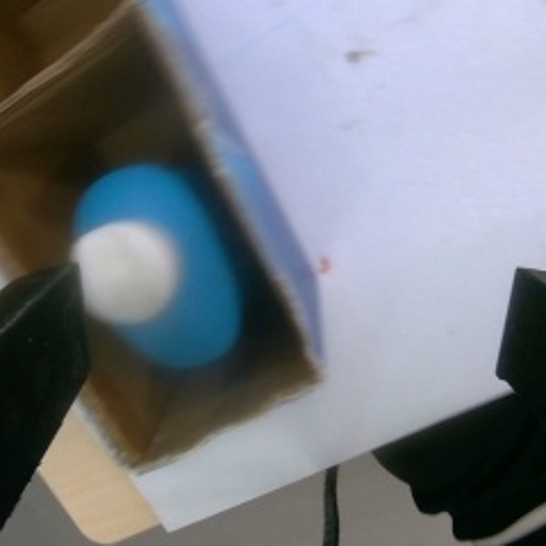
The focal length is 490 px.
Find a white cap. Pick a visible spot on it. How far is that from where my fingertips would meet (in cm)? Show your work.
Where the fingertips would meet: pixel (288, 301), depth ≈ 11.2 cm
White cap: pixel (128, 255), depth ≈ 15.1 cm
Ahead = object depth − fingertip depth = 15.1 − 11.2 = 3.9 cm
Right of the fingertips ≈ -4.5 cm
Down from the fingertips ≈ -1.2 cm
Straight-line distance = √(ahead² + right² + down²) = √(3.9² + (-4.5)² + (-1.2)²) = 6.1 cm
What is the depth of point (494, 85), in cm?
30.3
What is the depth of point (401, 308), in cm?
34.1
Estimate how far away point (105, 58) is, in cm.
18.6
